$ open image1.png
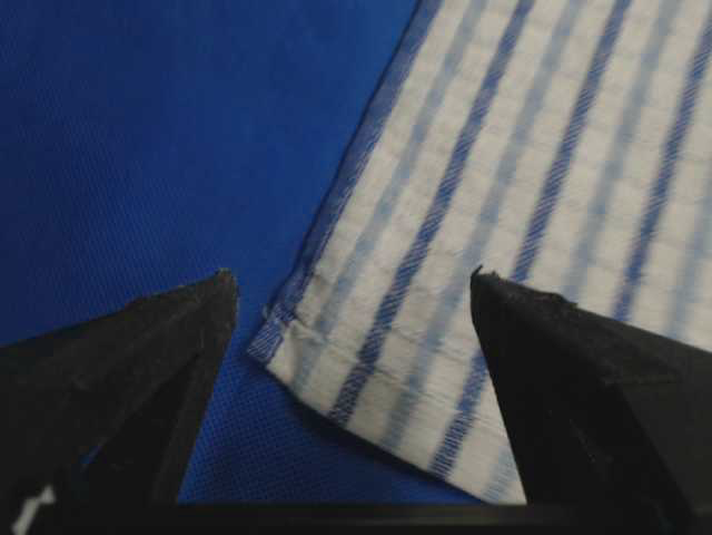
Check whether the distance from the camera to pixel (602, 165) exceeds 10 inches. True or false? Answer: false
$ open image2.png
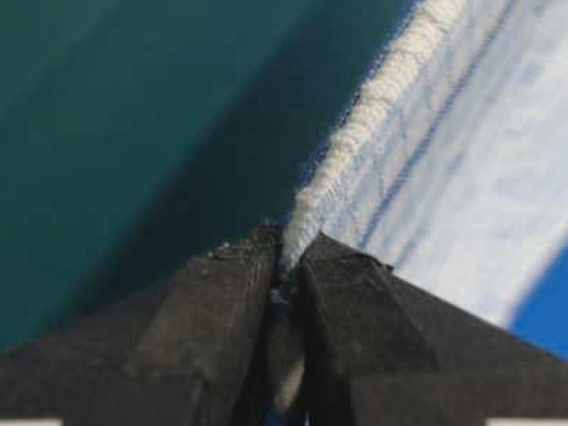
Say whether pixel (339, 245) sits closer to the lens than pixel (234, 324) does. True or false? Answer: false
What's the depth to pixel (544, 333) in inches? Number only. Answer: 14.9
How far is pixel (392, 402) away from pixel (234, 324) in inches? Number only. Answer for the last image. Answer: 1.1
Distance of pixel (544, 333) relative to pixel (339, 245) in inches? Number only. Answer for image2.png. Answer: 10.1
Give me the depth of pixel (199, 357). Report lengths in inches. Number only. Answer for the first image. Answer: 5.6
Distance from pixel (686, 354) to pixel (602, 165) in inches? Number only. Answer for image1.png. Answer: 3.8
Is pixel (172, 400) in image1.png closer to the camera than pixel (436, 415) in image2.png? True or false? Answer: false
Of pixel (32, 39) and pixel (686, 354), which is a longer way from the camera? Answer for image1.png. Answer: pixel (32, 39)
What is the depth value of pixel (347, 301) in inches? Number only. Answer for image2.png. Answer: 4.6
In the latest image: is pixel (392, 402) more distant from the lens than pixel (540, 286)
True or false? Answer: false
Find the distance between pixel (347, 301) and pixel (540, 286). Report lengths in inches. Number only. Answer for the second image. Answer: 11.7
